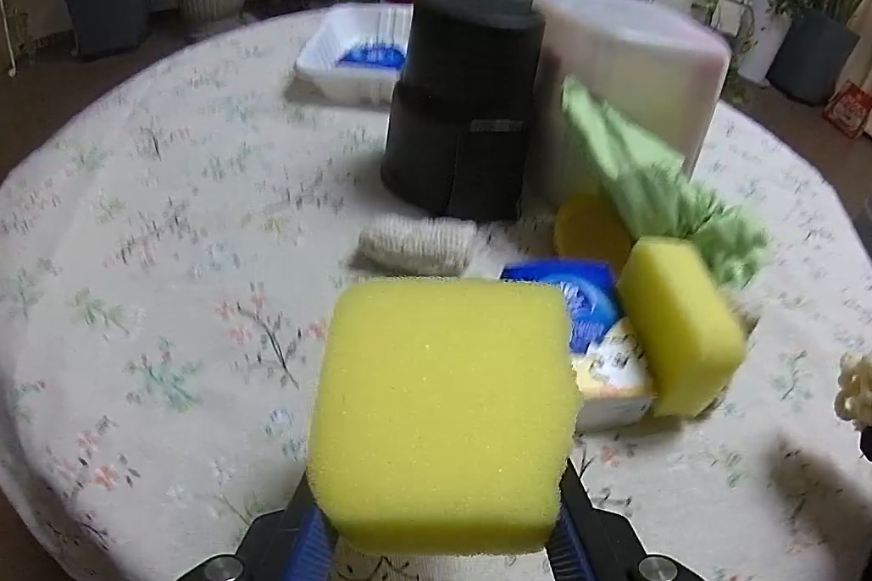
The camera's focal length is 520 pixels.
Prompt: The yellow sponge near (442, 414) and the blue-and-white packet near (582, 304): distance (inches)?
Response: 5.1 in.

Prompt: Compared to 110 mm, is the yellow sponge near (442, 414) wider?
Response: Nope.

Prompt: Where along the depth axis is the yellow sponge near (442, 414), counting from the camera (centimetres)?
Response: 11.1 cm.

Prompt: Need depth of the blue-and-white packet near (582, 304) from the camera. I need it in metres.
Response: 0.220 m.

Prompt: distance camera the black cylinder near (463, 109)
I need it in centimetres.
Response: 24.5 cm.

